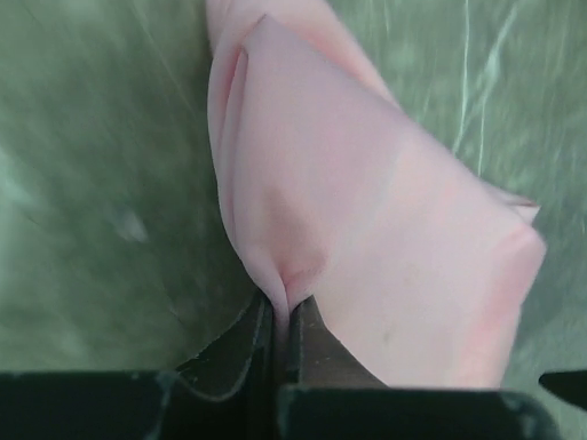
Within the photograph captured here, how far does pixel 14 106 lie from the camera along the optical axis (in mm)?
147

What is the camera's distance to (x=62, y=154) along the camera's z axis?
0.16 m

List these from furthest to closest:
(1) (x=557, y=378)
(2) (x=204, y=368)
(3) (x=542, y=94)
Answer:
(3) (x=542, y=94), (1) (x=557, y=378), (2) (x=204, y=368)

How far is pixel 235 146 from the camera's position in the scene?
0.527 feet

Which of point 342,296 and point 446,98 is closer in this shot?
point 342,296

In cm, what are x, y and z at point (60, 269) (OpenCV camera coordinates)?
(-8.3, 1.8, 16.0)

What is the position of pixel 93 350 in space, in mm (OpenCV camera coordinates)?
(-76, 49, 169)

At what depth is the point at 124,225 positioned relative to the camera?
17.0 centimetres

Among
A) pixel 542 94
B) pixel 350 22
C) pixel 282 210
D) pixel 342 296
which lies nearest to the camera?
pixel 282 210

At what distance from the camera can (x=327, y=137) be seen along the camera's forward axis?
7.03 inches

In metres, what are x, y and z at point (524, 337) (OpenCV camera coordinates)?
(0.183, 0.093, 0.342)

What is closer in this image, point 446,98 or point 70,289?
point 70,289

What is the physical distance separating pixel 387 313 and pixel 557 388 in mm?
165

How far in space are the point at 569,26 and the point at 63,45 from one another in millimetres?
329

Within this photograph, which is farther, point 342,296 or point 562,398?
point 562,398

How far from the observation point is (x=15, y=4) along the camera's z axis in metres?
0.14

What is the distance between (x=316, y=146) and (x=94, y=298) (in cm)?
10.1

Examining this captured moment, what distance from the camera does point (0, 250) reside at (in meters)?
0.15

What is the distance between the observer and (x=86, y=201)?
162 mm

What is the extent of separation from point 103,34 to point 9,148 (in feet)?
0.16

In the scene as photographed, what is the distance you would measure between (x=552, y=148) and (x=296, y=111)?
24.6cm

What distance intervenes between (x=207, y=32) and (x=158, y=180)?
0.06 meters

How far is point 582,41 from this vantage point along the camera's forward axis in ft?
1.09
